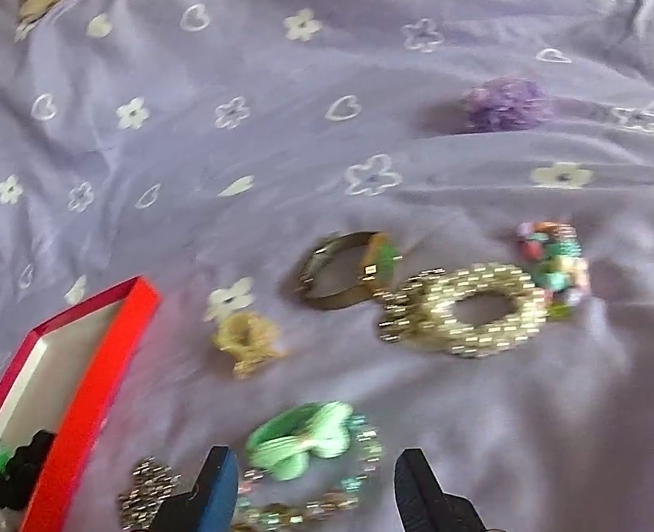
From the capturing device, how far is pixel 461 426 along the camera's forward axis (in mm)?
168

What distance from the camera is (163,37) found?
0.502m

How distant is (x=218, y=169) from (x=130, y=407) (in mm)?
282

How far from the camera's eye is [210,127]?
20.31 inches

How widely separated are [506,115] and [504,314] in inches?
7.62

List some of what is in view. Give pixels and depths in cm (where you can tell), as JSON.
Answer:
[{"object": "green bow bracelet", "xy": [302, 447]}, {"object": "purple scrunchie", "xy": [504, 102], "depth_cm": 31.6}, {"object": "yellow charm", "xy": [246, 341], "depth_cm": 23.7}, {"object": "beaded gold bracelet", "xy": [466, 312]}, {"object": "dark ring", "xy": [339, 277]}]

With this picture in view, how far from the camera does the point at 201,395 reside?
24.8cm

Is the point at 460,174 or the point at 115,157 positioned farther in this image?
the point at 115,157

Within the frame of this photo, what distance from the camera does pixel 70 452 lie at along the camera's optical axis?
0.748 feet

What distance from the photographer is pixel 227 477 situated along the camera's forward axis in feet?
0.321

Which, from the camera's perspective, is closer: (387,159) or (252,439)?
(252,439)

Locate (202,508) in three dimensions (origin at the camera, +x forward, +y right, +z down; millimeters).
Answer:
(81, -27, 51)

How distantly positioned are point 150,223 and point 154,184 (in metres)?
0.075

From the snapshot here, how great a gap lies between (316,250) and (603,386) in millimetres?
201

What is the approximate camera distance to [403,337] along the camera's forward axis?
0.723 feet

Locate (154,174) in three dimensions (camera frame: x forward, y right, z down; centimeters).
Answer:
(51.7, -21.4, -12.1)

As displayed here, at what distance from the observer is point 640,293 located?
0.583 feet

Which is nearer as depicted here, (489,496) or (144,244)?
(489,496)
